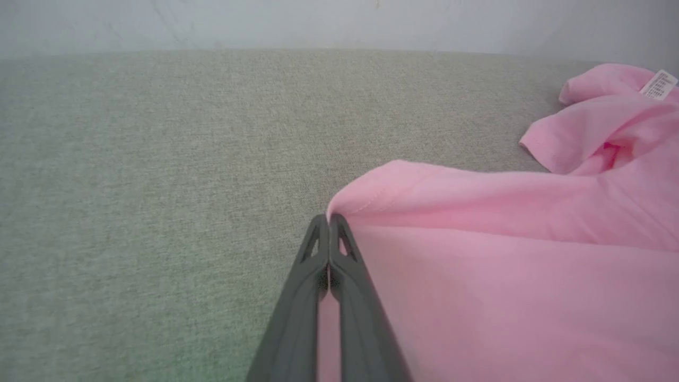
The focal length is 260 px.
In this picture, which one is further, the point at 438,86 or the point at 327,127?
the point at 438,86

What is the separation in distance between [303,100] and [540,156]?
18.5 cm

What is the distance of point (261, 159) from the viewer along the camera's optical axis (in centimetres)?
15.8

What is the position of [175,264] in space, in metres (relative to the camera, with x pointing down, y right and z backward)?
(0.036, -0.073, -0.117)

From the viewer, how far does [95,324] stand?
3.94 inches

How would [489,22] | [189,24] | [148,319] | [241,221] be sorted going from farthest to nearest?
[489,22], [189,24], [241,221], [148,319]

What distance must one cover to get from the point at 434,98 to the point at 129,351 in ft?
0.821

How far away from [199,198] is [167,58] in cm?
16.1

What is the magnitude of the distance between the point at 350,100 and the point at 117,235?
17.0 centimetres

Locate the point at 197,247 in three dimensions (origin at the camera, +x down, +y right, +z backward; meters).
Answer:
(0.029, -0.066, -0.122)

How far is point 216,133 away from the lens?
16.7 centimetres

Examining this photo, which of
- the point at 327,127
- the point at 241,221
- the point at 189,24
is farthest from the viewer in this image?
the point at 189,24

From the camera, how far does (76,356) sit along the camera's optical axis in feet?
0.306

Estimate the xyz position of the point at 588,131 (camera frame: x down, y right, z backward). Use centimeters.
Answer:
(-4.0, 18.5, -18.4)

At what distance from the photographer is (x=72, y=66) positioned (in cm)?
20.4

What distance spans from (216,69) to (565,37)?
1.857 ft

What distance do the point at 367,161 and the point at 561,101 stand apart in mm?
234

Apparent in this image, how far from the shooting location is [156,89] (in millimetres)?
191

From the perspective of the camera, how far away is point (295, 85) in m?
0.211

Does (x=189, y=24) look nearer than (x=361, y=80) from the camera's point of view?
No

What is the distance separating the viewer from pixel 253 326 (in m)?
0.107

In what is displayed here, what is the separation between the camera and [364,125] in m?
0.189

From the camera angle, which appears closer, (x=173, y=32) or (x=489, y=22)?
(x=173, y=32)
